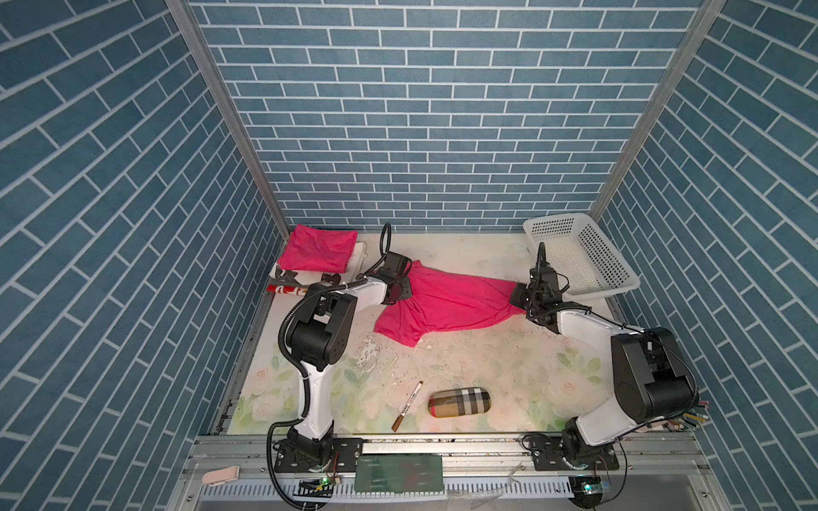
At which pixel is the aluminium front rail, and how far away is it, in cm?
(218, 469), 70.6 cm
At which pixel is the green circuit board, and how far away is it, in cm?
(374, 473), 70.8 cm
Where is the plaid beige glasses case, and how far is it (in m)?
(455, 402), 0.801 m
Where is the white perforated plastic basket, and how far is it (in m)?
(586, 258), 1.149 m
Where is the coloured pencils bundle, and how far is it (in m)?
(702, 418), 0.669 m
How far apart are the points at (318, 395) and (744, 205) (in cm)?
94.8
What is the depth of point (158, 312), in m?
0.662
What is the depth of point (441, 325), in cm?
98.5
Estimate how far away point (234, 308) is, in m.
0.925
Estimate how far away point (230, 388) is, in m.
0.900
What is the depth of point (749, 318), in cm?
63.7
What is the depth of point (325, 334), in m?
0.552
